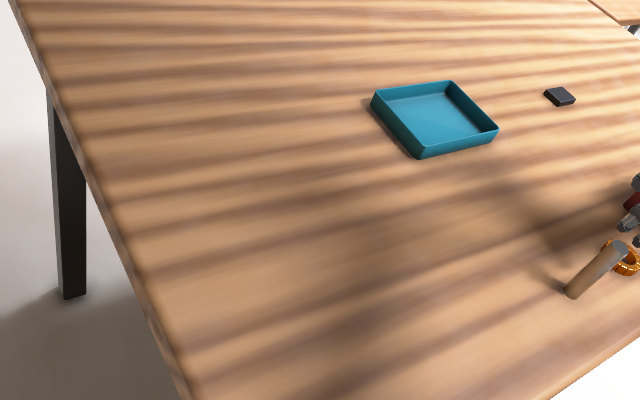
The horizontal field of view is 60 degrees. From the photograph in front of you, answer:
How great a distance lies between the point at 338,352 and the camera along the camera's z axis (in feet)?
1.686

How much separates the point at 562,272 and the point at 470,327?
0.178 m

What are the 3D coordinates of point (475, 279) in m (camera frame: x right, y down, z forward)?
(0.176, 0.090, 0.629)

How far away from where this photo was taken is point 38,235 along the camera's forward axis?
134.2 cm

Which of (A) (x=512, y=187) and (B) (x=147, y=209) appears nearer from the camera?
(B) (x=147, y=209)

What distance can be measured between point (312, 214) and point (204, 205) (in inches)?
4.71

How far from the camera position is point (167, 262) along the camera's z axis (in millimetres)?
525

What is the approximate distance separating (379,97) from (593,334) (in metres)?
0.399

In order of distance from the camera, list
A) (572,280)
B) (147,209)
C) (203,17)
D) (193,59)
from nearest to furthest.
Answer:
(147,209), (572,280), (193,59), (203,17)

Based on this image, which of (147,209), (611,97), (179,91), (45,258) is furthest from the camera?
(45,258)

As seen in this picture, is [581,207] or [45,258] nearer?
[581,207]

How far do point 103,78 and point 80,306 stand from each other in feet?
2.470

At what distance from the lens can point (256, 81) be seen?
75.9 cm

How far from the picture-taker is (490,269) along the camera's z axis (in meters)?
0.647

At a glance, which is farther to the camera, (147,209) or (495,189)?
(495,189)

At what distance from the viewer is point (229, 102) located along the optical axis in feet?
2.333

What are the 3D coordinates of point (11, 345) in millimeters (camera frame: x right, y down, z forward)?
(-640, 302, 1153)

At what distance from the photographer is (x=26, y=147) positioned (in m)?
1.510

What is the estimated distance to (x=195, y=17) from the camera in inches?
32.30

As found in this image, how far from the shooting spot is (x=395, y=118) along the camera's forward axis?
2.479ft

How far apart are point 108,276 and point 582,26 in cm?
124.8

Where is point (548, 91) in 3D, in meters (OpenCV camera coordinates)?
(0.400, -0.190, 0.972)

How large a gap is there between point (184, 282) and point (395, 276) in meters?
0.222
